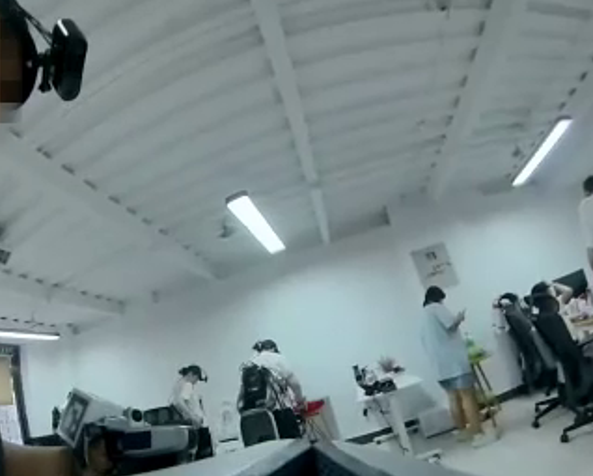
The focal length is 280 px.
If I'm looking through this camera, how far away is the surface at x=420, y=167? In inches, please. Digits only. 123.8
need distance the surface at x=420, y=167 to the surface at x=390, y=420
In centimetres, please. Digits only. 308.1
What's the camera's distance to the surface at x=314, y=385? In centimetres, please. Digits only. 319.6
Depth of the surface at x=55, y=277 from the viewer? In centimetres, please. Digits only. 295.1
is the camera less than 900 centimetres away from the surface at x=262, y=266 Yes.
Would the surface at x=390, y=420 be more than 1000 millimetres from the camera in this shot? Yes.
